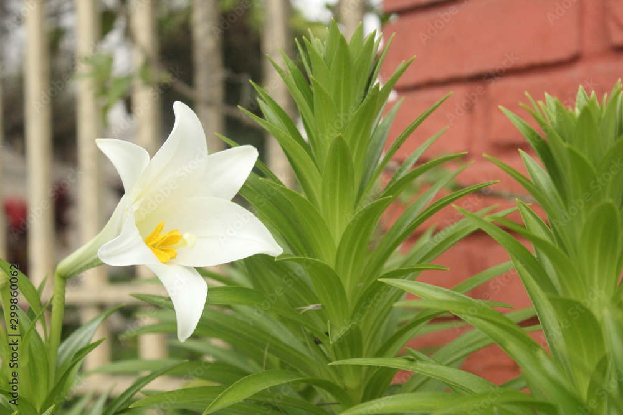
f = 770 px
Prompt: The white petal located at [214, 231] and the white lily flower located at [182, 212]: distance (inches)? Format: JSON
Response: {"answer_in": 0.9}

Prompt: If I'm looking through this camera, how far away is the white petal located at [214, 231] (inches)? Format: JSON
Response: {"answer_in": 17.4}

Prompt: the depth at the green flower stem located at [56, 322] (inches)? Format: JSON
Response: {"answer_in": 17.3}

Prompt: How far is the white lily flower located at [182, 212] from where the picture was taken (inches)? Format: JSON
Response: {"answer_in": 17.7}

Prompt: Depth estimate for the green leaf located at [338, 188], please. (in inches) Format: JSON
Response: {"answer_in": 17.8}

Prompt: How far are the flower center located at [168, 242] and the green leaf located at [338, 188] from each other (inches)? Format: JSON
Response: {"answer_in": 4.1}

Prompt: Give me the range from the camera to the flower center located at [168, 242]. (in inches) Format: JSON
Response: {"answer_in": 17.3}

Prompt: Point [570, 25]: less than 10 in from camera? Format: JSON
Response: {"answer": false}

